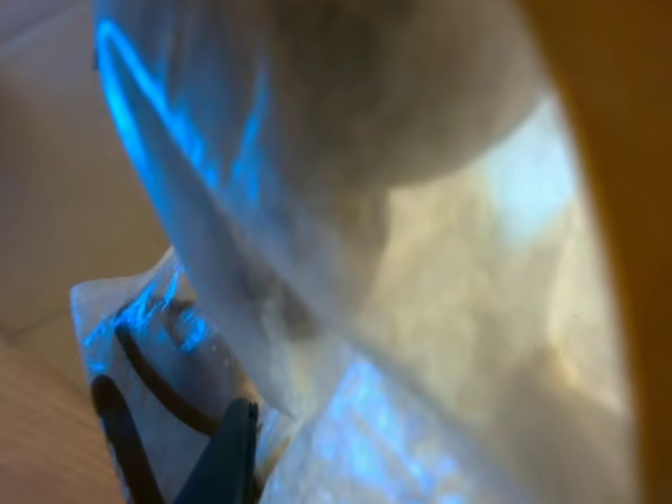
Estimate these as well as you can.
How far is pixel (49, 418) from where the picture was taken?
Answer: 27.5 centimeters
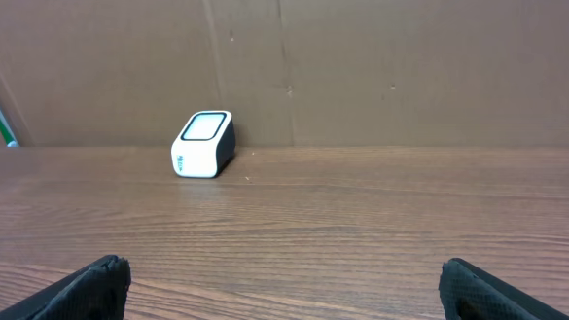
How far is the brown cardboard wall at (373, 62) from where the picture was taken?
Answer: 55.2 centimeters
